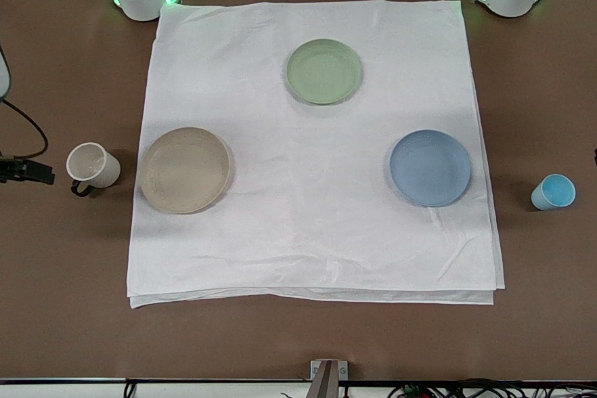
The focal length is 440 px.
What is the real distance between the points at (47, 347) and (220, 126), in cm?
64.6
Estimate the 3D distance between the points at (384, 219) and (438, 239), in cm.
13.6
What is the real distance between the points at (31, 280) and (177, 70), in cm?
63.2
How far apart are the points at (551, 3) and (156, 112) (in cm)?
117.5
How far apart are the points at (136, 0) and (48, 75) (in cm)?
32.9
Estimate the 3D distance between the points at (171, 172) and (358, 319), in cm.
58.6
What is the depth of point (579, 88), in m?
1.195
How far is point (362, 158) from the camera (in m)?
1.131
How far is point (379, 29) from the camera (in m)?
1.263
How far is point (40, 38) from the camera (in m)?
1.279
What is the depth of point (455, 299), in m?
1.006
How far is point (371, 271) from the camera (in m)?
1.020
